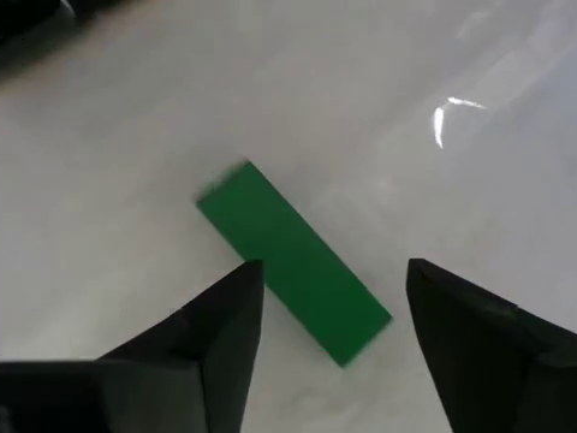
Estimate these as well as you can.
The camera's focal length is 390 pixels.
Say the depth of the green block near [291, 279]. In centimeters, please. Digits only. 12.7
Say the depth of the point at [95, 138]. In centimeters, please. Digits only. 14.8
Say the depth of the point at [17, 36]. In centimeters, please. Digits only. 14.0
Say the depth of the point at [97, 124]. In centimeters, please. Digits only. 14.9
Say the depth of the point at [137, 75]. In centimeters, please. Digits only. 15.4
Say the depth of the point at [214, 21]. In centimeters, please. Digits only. 16.0
